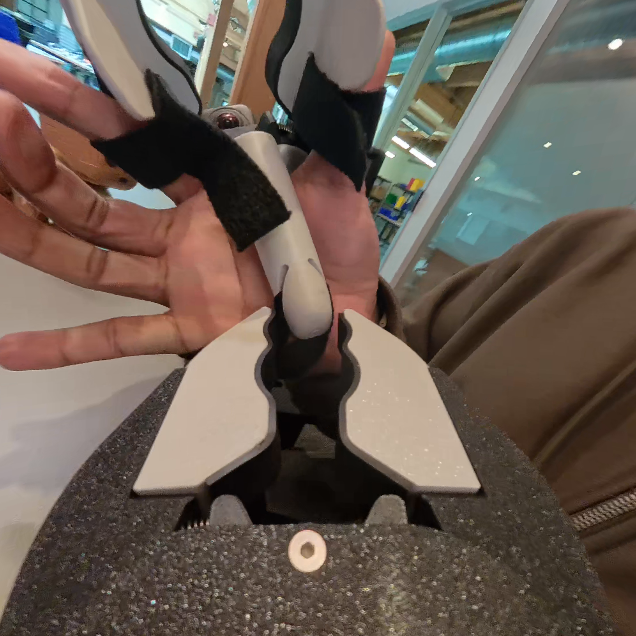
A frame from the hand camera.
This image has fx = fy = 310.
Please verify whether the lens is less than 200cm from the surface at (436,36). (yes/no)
no
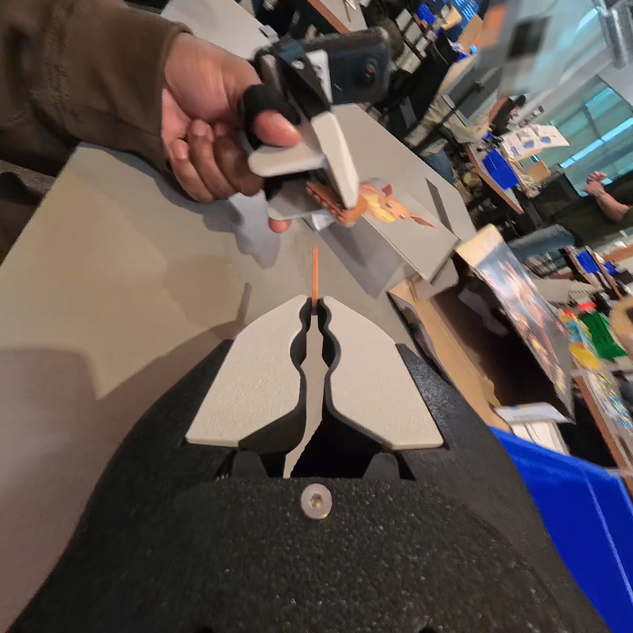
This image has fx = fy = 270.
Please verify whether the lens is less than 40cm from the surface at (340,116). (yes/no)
no
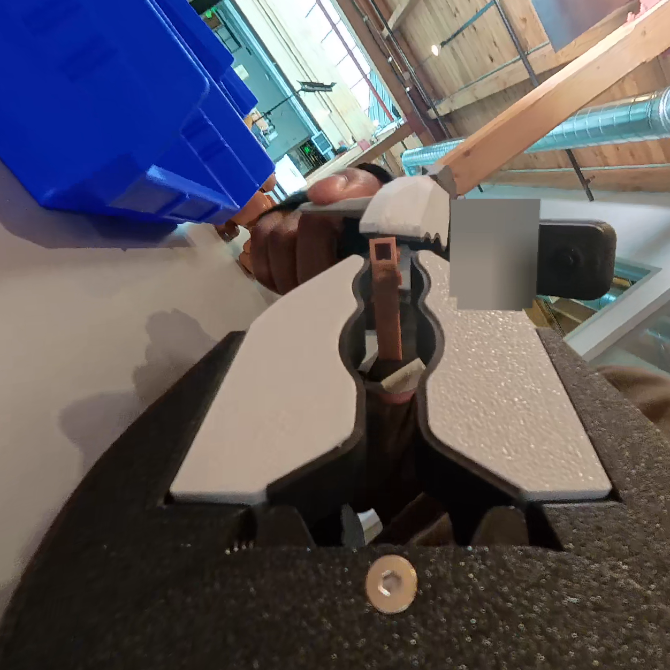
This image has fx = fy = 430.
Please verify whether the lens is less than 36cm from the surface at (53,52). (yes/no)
yes
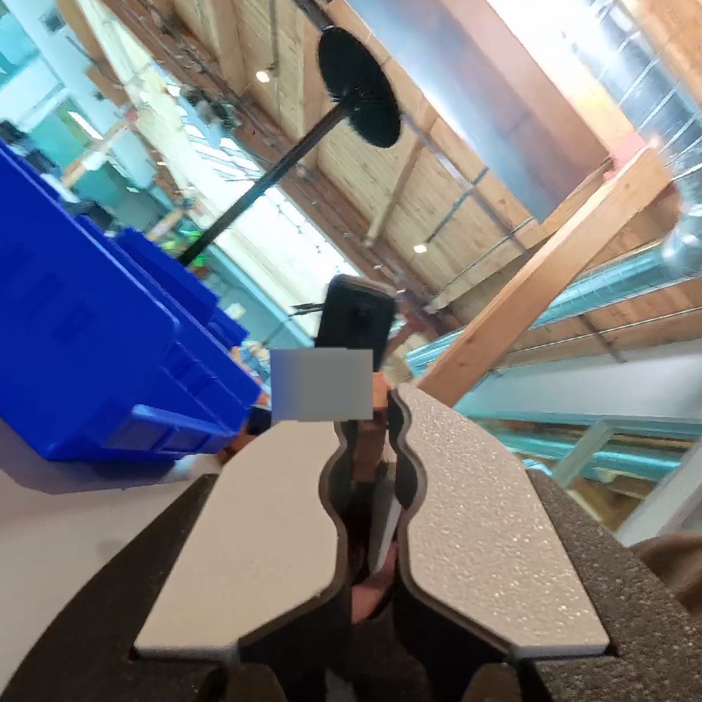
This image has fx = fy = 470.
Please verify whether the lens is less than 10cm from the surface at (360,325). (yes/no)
no
